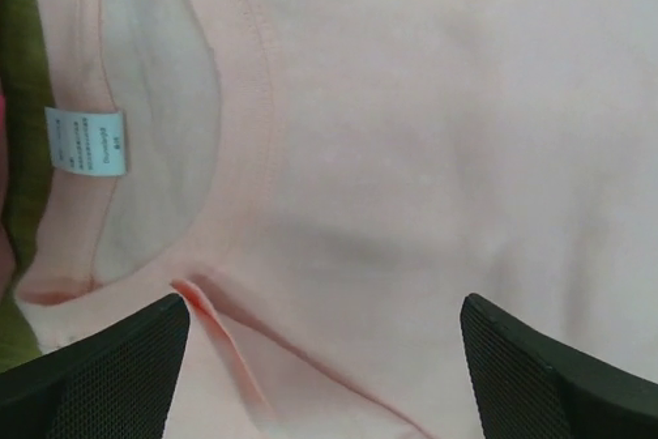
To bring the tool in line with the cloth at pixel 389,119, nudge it right.
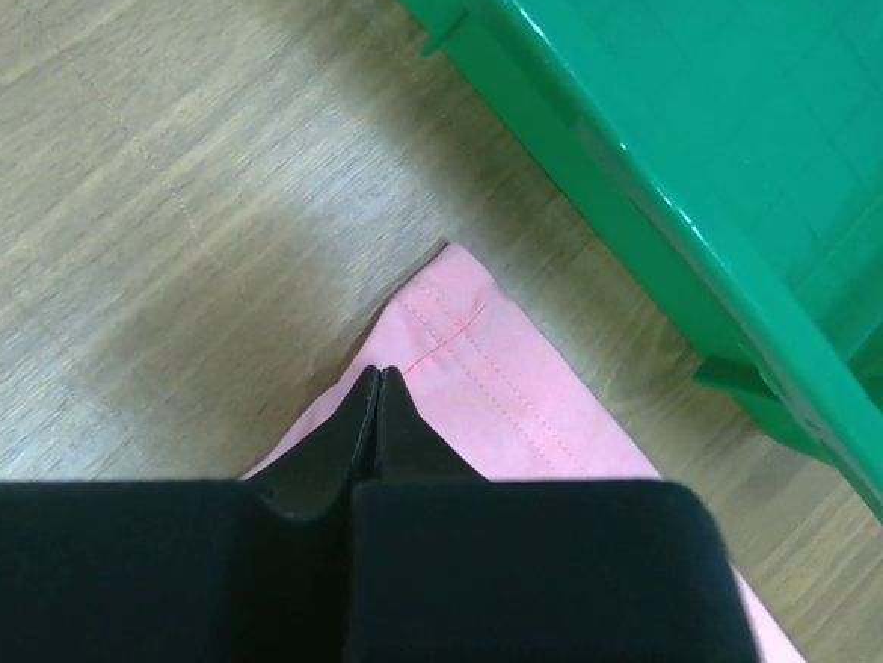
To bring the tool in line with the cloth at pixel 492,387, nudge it right.
